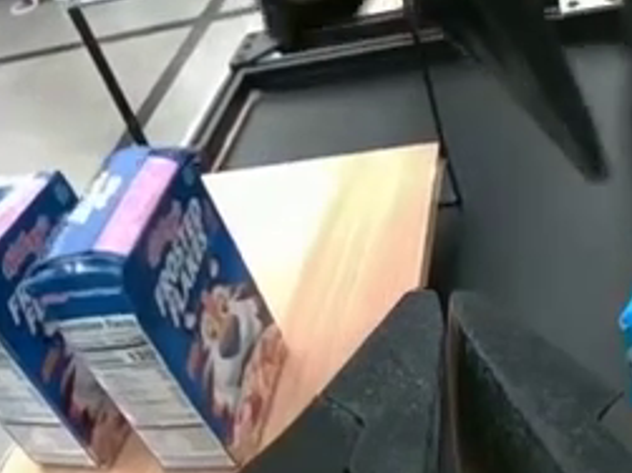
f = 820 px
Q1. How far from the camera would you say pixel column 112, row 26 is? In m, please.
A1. I'd say 3.38 meters.

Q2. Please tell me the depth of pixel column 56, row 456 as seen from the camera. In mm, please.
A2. Maybe 392 millimeters.

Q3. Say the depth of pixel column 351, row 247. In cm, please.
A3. I'd estimate 45 centimeters.

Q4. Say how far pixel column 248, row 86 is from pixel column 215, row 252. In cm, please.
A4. About 40 centimeters.

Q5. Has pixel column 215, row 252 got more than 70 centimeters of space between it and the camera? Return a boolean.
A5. false

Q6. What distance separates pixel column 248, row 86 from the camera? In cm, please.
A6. Pixel column 248, row 86 sits about 72 centimeters away.

